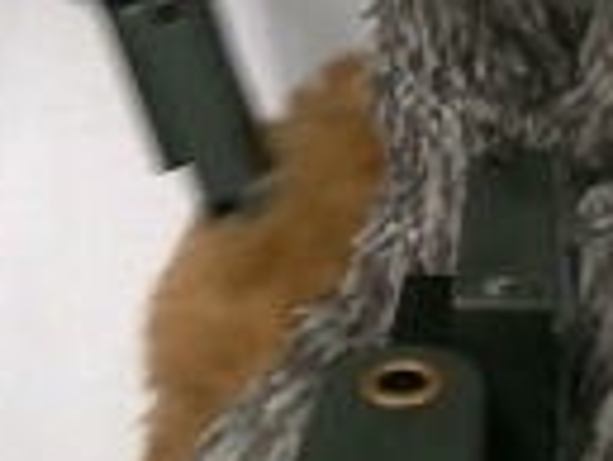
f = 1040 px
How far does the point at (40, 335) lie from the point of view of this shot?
25.5 cm
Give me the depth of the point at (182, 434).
23.3 cm
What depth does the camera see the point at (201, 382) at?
23.7 cm
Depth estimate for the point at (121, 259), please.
26.2 cm
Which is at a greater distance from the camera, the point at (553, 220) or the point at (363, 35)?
The point at (363, 35)
